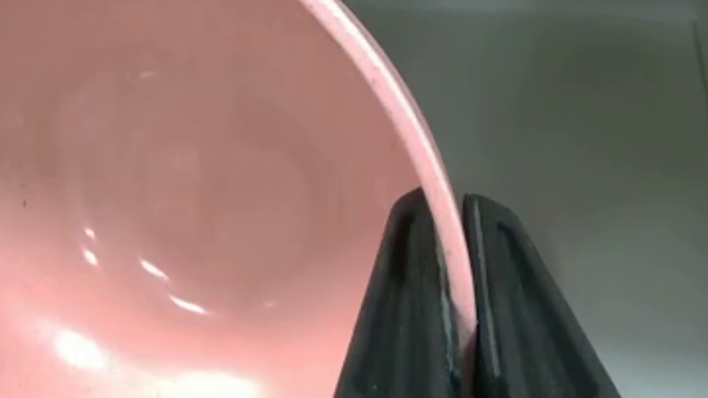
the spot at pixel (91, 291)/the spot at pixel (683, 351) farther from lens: The spot at pixel (683, 351).
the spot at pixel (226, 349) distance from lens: 7 inches.
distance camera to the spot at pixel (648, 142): 21 inches.
